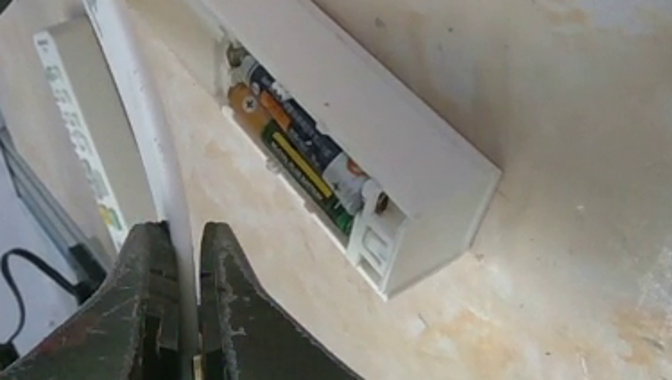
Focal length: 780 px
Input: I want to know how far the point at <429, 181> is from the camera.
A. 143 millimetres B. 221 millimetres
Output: A
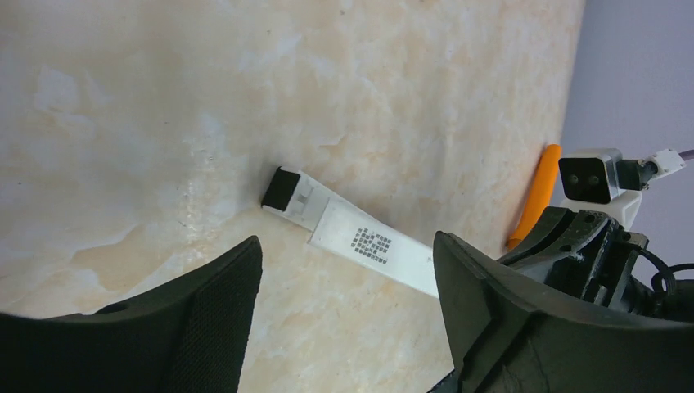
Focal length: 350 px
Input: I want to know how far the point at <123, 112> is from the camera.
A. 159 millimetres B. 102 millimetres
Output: A
